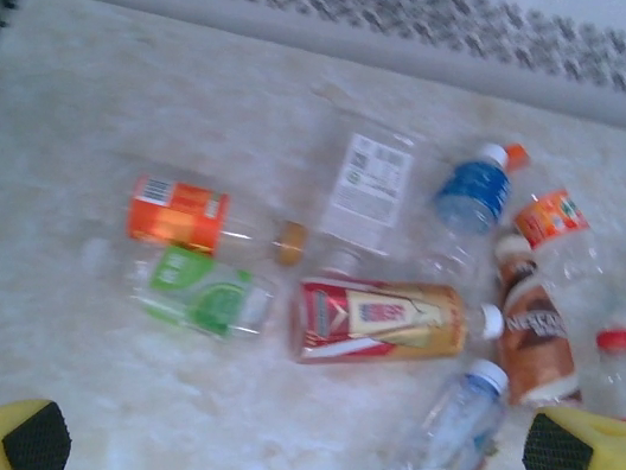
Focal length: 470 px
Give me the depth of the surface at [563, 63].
554 mm.

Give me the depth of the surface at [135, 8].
553 mm.

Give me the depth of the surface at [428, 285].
404 mm.

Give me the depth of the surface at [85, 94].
485 mm.

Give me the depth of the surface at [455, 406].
412 mm.

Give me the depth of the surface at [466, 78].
589 mm.

